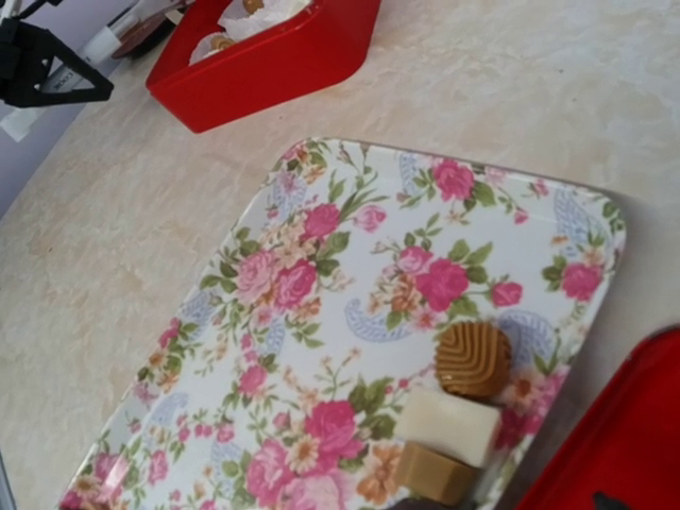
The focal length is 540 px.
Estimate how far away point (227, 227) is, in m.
0.357
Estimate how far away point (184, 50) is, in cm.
46.9
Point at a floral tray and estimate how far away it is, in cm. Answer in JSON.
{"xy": [266, 401], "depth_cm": 25.7}
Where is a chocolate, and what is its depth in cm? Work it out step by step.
Pixel: (473, 358)
Endpoints: (435, 357), (510, 362)
Size in pixels = sqrt((510 - 435)**2 + (362 - 357)**2) = 75 px
True size ~ 2.7 cm
Distance from the camera = focal length * true size / size in pixels = 540 * 2.7 / 75 = 19.4 cm
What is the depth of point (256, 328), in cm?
28.7
